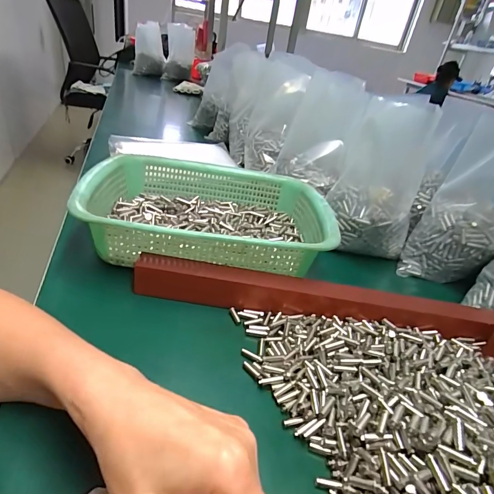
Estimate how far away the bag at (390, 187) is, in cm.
49.6
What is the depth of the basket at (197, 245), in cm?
45.1
